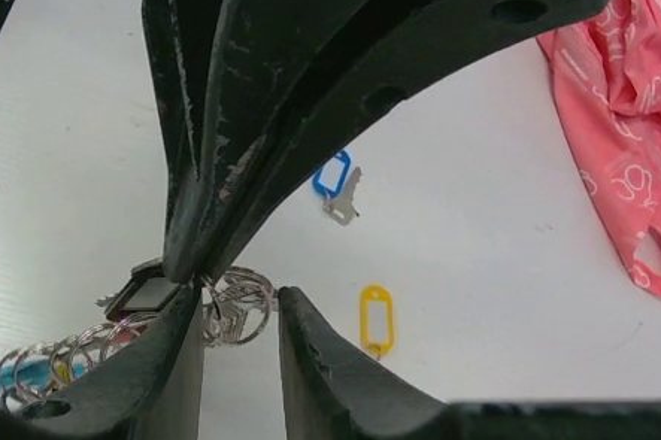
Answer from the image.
If you read the image row by row starting at the bottom edge, which of the yellow tag seen at x=373, y=316 or the blue-tagged key seen at x=336, y=179 comes up first?

The yellow tag.

With y measured upward from the image's bottom edge, is the y of the blue-tagged key seen at x=336, y=179 less than the y of the yellow tag seen at x=373, y=316?

No.

